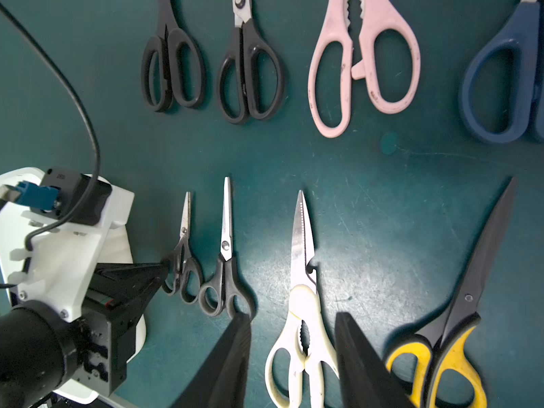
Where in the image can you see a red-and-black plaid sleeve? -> not in frame
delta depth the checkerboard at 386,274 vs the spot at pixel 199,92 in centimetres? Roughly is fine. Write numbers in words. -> checkerboard not found
